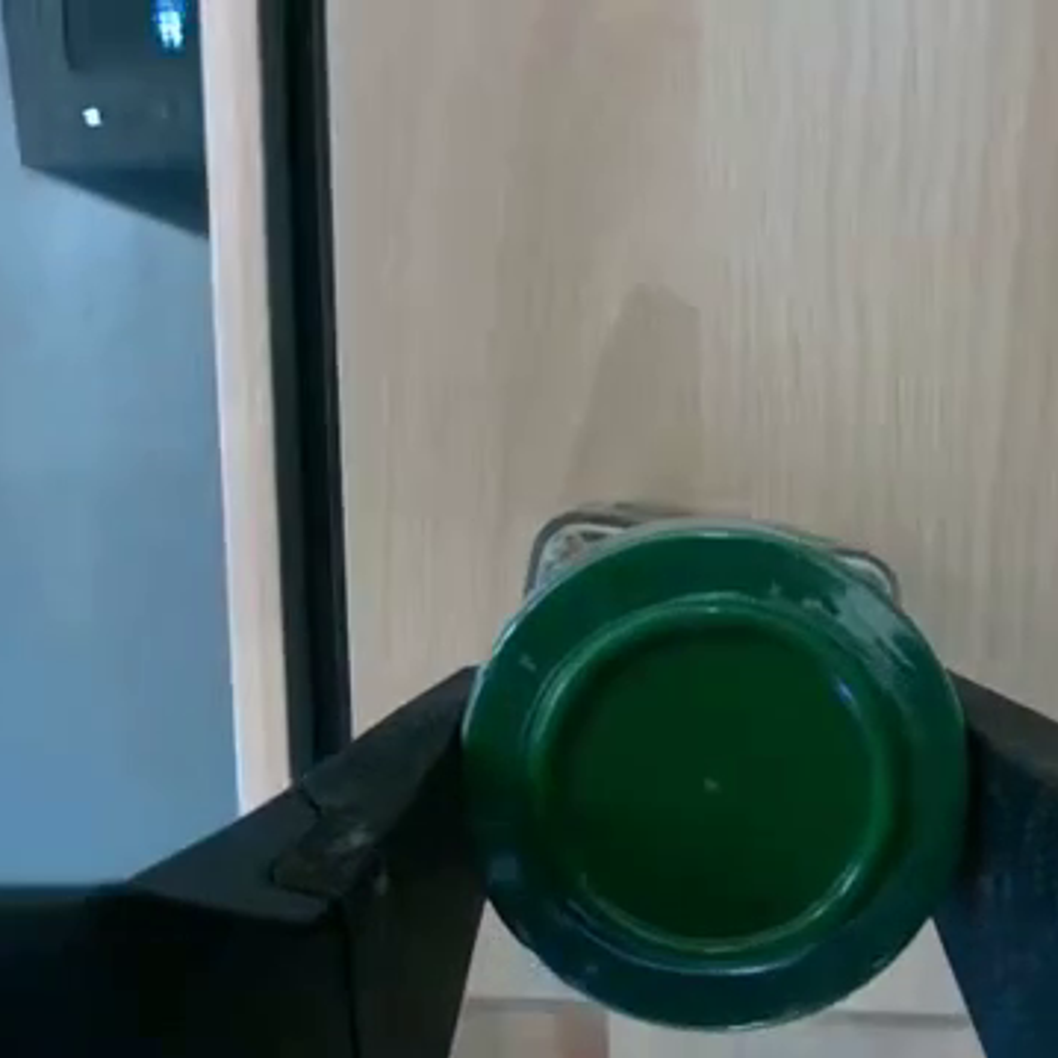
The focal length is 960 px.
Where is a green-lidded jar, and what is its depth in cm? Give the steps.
Pixel: (717, 720)
Edges: (467, 773), (965, 773)
Apparent span = 965 - 467 = 498 px
Actual span ~ 4.2 cm
Depth = focal length * actual span / apparent span = 960 * 4.2 / 498 = 8.1 cm
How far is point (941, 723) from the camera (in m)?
0.08
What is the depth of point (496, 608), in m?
0.18
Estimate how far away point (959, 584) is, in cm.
17.8
